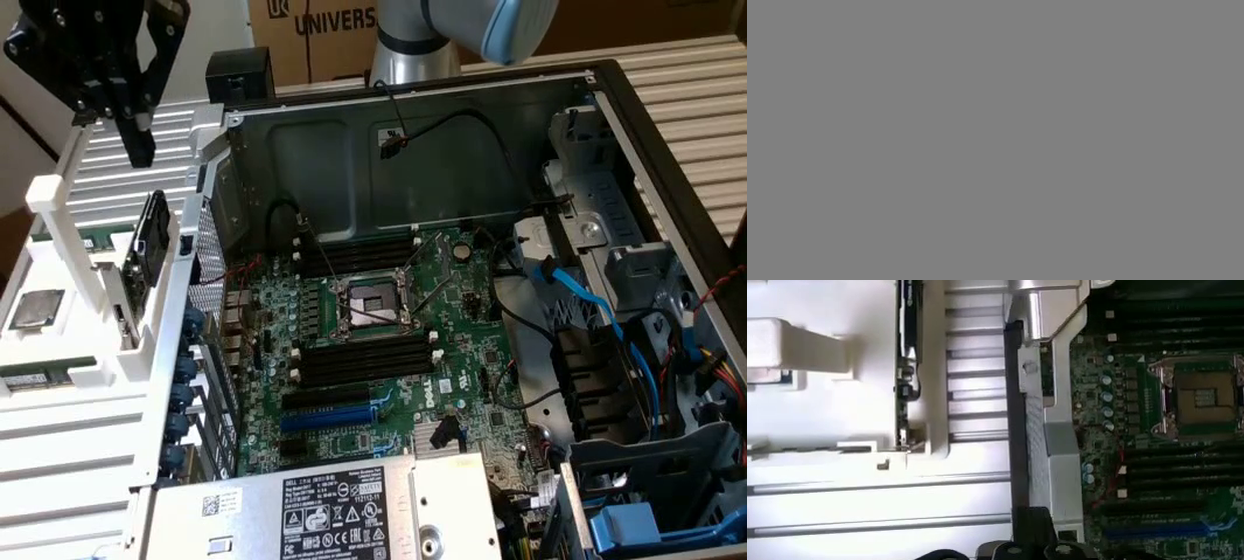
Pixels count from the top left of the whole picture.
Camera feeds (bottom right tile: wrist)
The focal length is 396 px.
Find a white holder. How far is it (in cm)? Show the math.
Location: (812, 355)
Opposite edges: (794, 369), (796, 326)
Span in the image = √((796 − 794)² + (369 − 326)²) = 43 px
True span ≈ 2.8 cm
Depth = focal length × true span / span in the image = 396 × 2.8 / 43 = 25.8 cm
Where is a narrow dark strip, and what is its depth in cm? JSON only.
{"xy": [909, 324], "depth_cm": 30.0}
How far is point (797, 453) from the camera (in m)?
0.355
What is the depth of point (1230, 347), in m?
0.365
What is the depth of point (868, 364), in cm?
36.9
